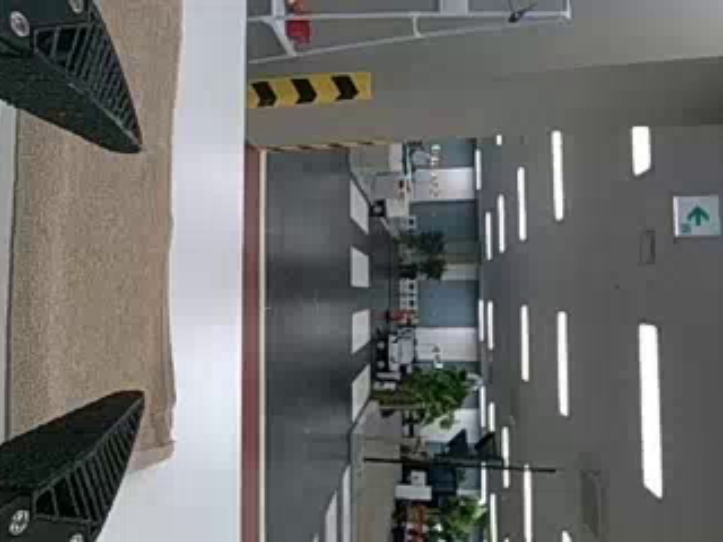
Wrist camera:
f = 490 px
Q1. Going by depth from the camera, is the towel @ (x=91, y=260) the nearer one relative to the spot at pixel (x=285, y=513)? True or false?
A1. true

Q2. Find the distance between the spot at pixel (x=154, y=242) and the camera. Give it in m. Use a full sentence.
A2. The range from the camera to the spot at pixel (x=154, y=242) is 0.41 metres.

Q3. how far away is the spot at pixel (x=602, y=387) from the camera in this shot
Give it in m. Use a full sentence.
A3. The range from the camera to the spot at pixel (x=602, y=387) is 4.90 metres.

Q4. The spot at pixel (x=453, y=147) — depth? Give it in m. Use a full sentence.
A4. The scene depth at the spot at pixel (x=453, y=147) is 10.06 metres.

Q5. I need the actual distance from the towel @ (x=91, y=260) to the spot at pixel (x=355, y=484), not the on-screen one. Give it in m. Use a full sentence.
A5. In the real scene, the towel @ (x=91, y=260) and the spot at pixel (x=355, y=484) are separated by 6.73 metres, point to point.

